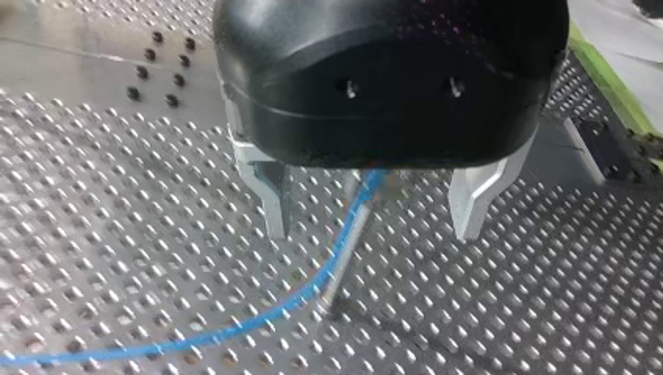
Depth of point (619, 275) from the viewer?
39.4 centimeters.
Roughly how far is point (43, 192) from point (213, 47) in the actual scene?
22.5 centimeters.
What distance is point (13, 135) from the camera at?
33.7 centimeters.
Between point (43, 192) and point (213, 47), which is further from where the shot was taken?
Point (213, 47).
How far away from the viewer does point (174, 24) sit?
48.0 centimeters.
